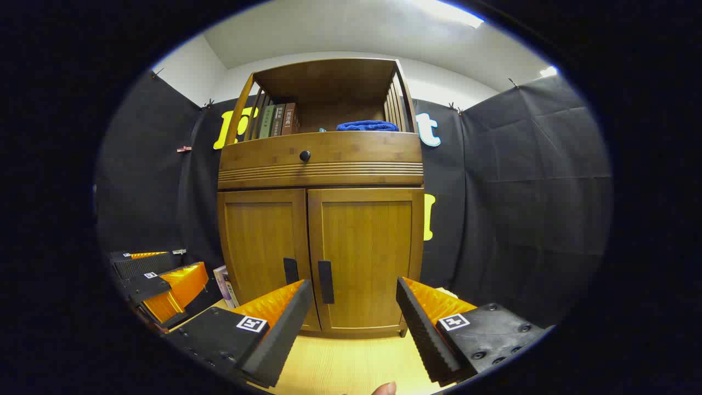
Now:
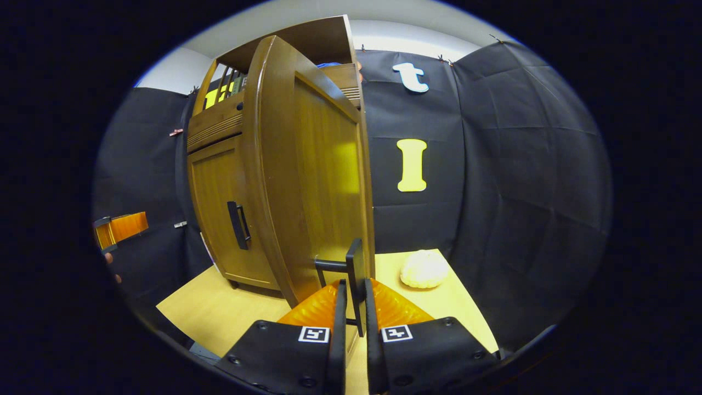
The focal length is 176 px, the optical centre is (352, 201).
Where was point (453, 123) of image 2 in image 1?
[457, 177]
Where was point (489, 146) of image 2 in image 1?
[486, 199]
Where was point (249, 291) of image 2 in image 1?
hidden
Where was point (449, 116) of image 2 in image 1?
[454, 169]
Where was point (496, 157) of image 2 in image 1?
[490, 208]
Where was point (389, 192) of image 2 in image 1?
hidden
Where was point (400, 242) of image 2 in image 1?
hidden
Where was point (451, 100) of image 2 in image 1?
[457, 153]
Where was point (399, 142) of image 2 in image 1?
hidden
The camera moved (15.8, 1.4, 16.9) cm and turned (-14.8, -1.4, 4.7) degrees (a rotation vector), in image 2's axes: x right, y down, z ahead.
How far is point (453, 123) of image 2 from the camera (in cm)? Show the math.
In image 1: (457, 177)
Lens distortion: too large to triangulate
Estimated depth ≈ 87.0 cm
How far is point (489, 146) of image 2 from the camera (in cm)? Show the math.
In image 1: (486, 199)
Lens distortion: too large to triangulate
Estimated depth ≈ 70.2 cm
